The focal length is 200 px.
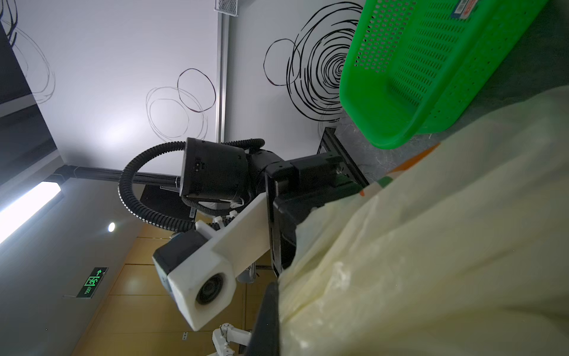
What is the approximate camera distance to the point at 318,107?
69.5cm

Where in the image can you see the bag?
[430, 246]

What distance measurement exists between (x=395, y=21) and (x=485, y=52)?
219mm

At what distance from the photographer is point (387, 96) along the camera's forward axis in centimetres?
42.1

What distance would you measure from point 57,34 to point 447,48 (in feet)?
2.922

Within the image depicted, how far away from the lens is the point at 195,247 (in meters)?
0.124

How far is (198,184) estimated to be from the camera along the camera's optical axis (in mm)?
181

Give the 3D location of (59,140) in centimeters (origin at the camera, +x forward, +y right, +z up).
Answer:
(67.9, -75.1, 11.8)

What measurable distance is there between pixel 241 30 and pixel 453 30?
1.583 feet

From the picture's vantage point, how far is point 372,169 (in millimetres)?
462

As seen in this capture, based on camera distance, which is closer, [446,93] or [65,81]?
[446,93]

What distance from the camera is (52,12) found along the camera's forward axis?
1.642 feet

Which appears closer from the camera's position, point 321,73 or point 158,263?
point 158,263

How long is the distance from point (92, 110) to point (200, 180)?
2.374 ft

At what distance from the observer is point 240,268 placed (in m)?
0.141

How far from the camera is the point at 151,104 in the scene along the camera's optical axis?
64.1cm

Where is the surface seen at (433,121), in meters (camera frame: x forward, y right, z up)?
(0.270, 0.212, 0.071)

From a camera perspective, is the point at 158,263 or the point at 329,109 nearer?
the point at 158,263
